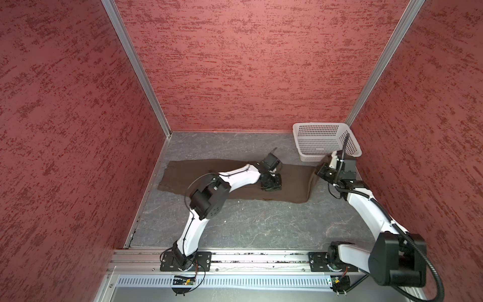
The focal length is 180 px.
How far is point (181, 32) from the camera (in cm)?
79.8
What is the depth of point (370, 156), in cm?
100.2
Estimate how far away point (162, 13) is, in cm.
74.9
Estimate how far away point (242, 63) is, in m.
0.901
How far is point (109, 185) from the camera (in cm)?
73.8
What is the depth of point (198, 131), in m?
1.250
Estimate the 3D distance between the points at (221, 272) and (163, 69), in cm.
98.8
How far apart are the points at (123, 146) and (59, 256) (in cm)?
43.6
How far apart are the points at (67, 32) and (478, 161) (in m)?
1.302
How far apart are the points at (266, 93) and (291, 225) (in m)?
0.699
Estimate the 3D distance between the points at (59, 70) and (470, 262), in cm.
136.2
